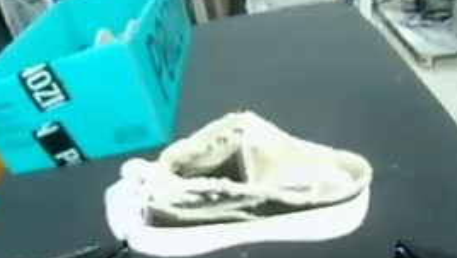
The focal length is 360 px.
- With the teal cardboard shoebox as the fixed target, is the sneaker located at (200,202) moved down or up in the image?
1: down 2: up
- 2
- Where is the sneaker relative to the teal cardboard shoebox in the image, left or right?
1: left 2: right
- 2
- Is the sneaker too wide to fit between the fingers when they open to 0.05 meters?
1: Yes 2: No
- 1
